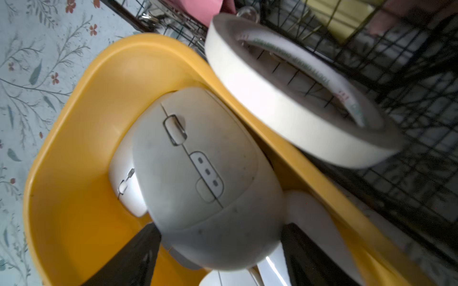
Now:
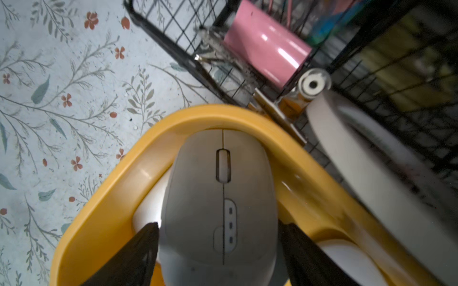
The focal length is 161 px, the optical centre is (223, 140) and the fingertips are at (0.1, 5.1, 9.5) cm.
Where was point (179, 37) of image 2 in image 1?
[139, 9]
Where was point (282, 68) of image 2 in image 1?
[209, 8]
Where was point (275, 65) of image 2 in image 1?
[204, 7]
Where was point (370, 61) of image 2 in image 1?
out of view
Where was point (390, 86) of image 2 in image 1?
[324, 14]
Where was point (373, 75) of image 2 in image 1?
[306, 6]
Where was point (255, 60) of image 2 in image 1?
[188, 6]
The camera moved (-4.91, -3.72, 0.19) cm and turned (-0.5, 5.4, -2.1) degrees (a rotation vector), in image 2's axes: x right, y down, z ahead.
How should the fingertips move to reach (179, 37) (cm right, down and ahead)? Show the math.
Same point in image 1: (139, 9)
Lens distortion: small
With the camera's turn undone = (139, 9) rotated by (0.5, -5.4, 2.1) degrees = (123, -4)
Shift in x = 123 − 179 = -56 px
Pixels from centre = 123 − 223 = -100 px
Depth = (focal length × move right − pixels from centre × move ahead) / shift = (161 × (-4.91) − (-100) × 0.19) / (-56) = (-790.51 − (-19)) / (-56) = -771.51 / (-56) = 13.8 cm
Right of the camera ≈ -3.7 cm
Down from the camera ≈ -8.3 cm
From the fingertips = (right, down, depth) − fingertips = (-3.7, -8.3, 13.8) − (0.1, 5.1, 9.5) = (-3.8, -13.4, 4.3) cm
Between the fingers? no
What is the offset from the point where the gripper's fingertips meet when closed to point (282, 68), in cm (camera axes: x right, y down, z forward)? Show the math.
Same point in image 1: (209, 8)
Lens distortion: small
With the camera's turn undone = (209, 8) rotated by (0.5, -5.4, 2.1) degrees = (198, 3)
Shift in x = 198 − 282 = -84 px
Pixels from centre = 198 − 223 = -25 px
Depth = (focal length × move right − pixels from centre × move ahead) / shift = (161 × (-4.91) − (-25) × 0.19) / (-84) = (-790.51 − (-4.75)) / (-84) = -785.76 / (-84) = 9.4 cm
Right of the camera ≈ 3.5 cm
Down from the camera ≈ -3.9 cm
From the fingertips = (right, down, depth) − fingertips = (3.5, -3.9, 9.4) − (0.1, 5.1, 9.5) = (3.4, -9.0, -0.1) cm
Between the fingers? no
